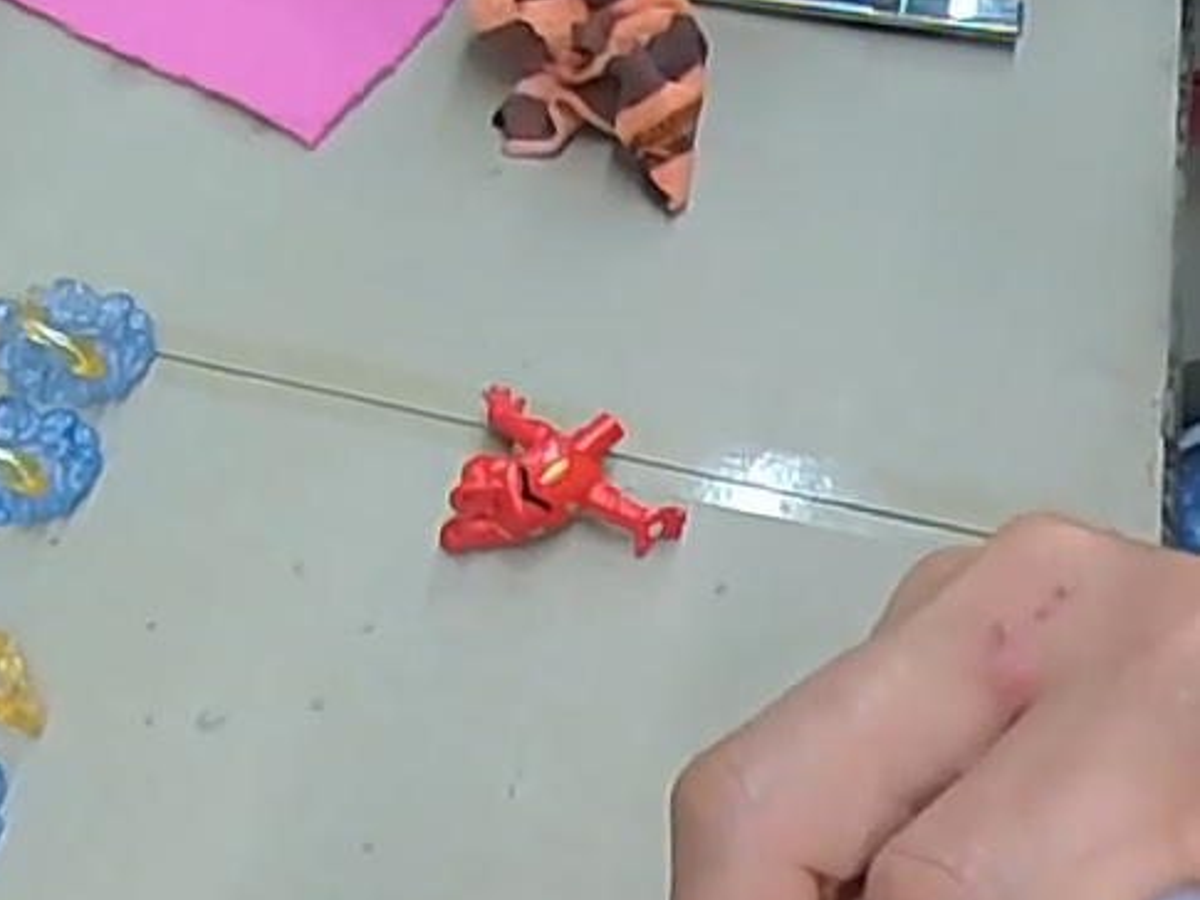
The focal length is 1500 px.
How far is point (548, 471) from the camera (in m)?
0.308
